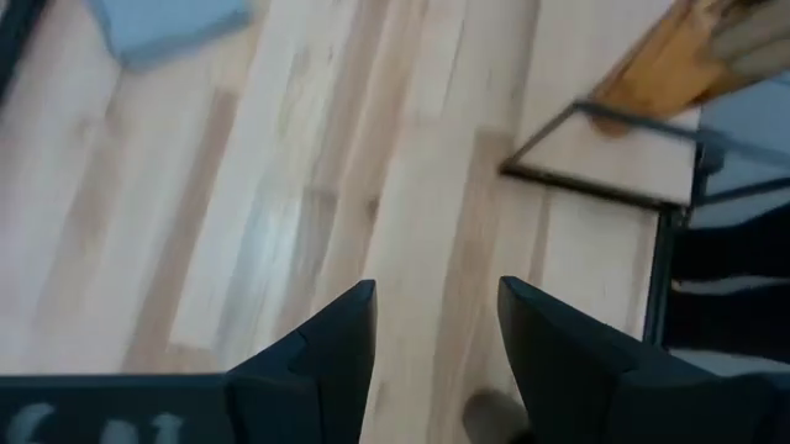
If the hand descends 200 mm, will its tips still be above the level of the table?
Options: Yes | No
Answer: Yes
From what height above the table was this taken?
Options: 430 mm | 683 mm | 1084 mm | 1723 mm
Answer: 430 mm
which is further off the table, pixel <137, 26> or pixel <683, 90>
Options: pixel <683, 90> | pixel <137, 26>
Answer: pixel <683, 90>
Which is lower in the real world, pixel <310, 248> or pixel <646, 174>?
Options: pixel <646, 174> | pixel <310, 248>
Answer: pixel <310, 248>
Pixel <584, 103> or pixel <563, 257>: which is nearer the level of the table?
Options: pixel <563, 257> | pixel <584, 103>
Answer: pixel <563, 257>
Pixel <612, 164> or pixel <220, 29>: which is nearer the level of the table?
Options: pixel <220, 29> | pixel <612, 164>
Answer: pixel <220, 29>
